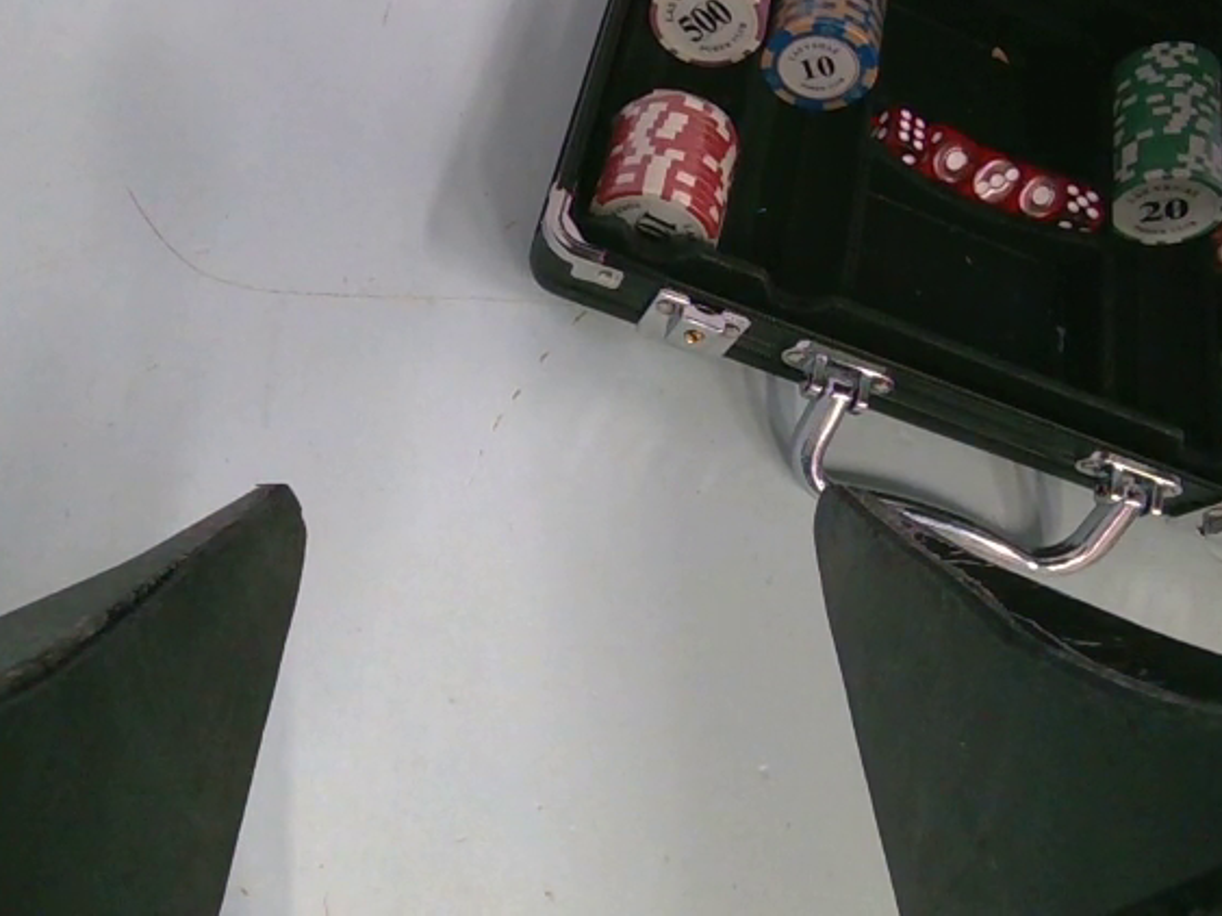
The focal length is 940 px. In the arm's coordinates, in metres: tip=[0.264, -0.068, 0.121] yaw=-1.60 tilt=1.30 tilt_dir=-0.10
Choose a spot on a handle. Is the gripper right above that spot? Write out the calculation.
Handle: pixel (843, 385)
Going straight down, the gripper lands at: (446, 625)
Gap right in the picture: about 0.110 m
Gap up in the picture: about 0.068 m
Picture right, in the arm's axes = (cos(yaw), sin(yaw)) = (cos(-1.60), sin(-1.60)) = (-0.029, -1.000)
Picture up, in the arm's axes = (-sin(yaw), cos(yaw)) = (1.000, -0.029)
Move = gap right * picture right + gap up * picture up = 0.110 * (-0.029, -1.000) + 0.068 * (1.000, -0.029) = (0.065, -0.112) m
Goal = tip + move = (0.264, -0.068) + (0.065, -0.112) = (0.329, -0.180) m
Distance to move = sqrt(0.065^2 + (-0.112)^2) = 0.129 m
Lined up (within 0.02 m)? 0.129 >= 0.02, so no
